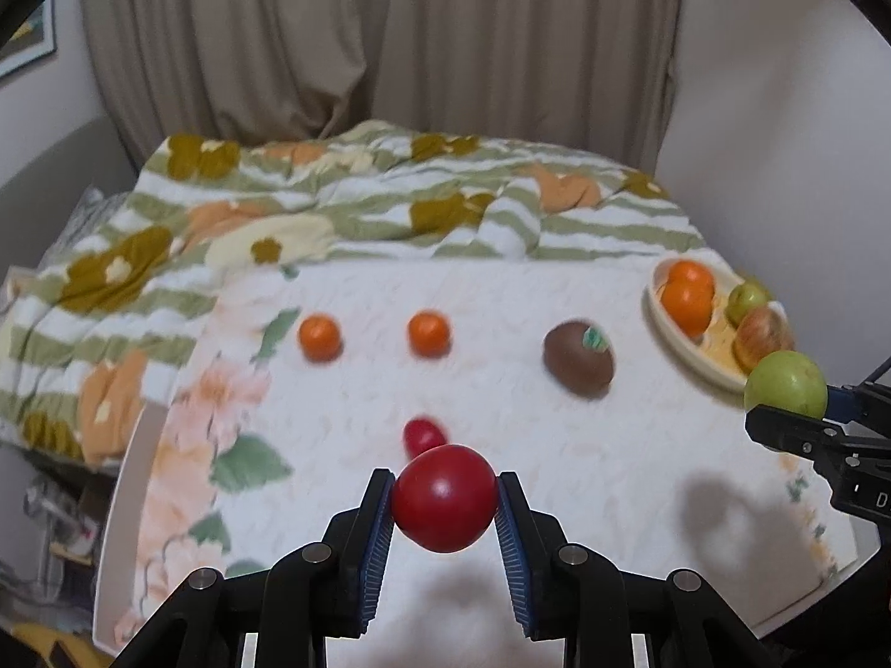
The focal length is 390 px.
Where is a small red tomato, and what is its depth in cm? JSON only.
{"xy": [446, 490], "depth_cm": 10.3}
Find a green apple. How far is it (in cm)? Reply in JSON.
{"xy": [749, 295], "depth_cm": 32.9}
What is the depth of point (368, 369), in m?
0.313
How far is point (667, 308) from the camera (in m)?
0.323
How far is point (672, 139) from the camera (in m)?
1.022
